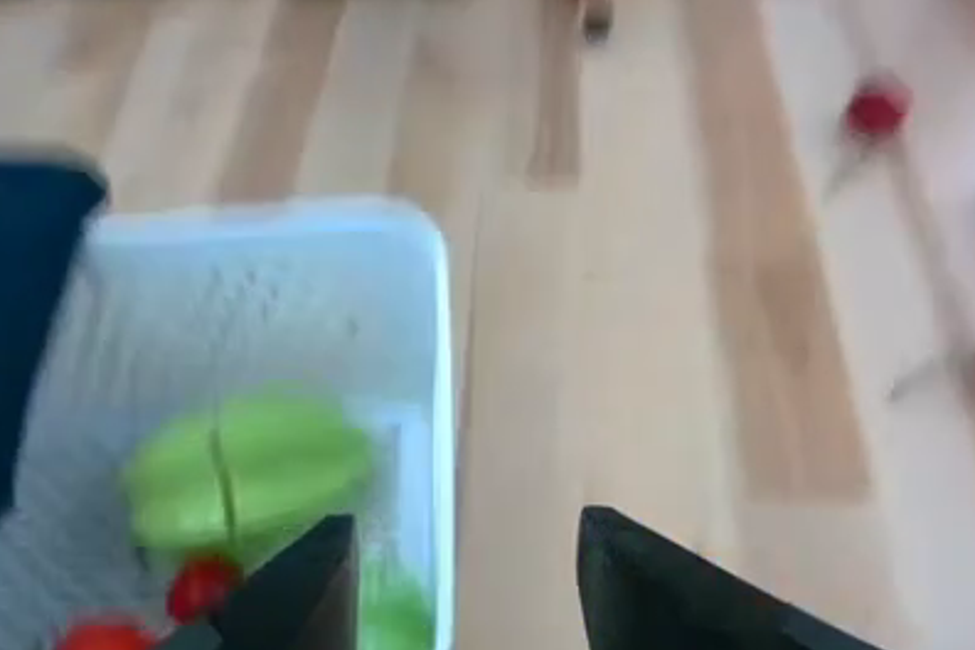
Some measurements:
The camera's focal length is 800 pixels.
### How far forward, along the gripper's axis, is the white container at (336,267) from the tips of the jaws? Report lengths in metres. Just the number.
0.149

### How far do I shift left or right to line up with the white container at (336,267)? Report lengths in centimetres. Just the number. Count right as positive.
-2.7

